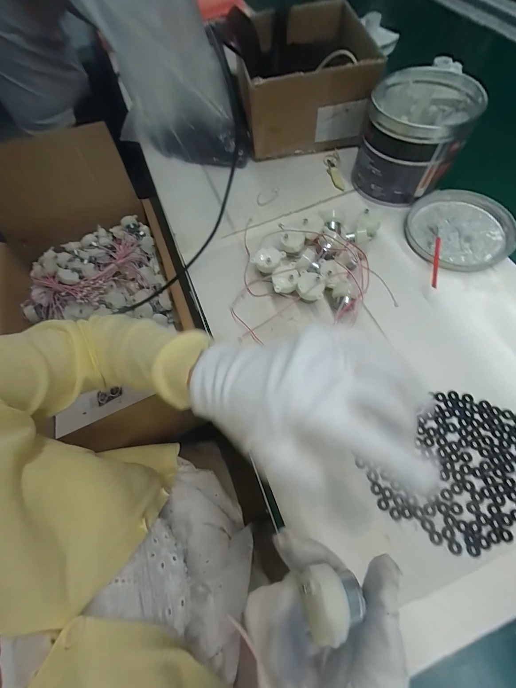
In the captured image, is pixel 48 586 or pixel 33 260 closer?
pixel 48 586

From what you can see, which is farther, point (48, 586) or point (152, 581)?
point (152, 581)

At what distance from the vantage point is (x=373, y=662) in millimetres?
134

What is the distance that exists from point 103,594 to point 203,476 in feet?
0.638

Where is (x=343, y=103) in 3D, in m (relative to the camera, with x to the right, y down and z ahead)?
(0.124, -0.347, 0.387)

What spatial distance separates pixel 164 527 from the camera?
264 mm

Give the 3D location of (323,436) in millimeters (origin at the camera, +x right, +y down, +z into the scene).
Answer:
(36, 51, 148)

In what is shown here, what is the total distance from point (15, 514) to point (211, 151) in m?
0.508

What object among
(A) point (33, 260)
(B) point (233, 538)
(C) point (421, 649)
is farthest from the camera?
(A) point (33, 260)

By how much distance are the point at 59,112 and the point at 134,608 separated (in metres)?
1.110

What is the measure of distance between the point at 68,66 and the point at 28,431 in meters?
0.953

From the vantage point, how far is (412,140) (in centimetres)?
32.3

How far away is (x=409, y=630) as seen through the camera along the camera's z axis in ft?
0.679

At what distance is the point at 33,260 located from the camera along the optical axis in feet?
1.773

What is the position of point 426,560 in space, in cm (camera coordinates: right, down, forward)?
(14.3, 18.3, 22.7)

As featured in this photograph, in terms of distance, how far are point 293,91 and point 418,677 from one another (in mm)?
628

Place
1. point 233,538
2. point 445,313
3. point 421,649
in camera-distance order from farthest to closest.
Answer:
1. point 233,538
2. point 445,313
3. point 421,649

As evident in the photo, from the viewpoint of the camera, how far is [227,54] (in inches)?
17.58

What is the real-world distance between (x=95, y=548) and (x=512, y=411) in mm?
386

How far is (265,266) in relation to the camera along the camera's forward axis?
336 mm

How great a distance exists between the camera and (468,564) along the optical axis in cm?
22.3

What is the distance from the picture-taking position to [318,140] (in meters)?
0.426

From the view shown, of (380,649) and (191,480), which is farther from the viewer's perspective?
(191,480)
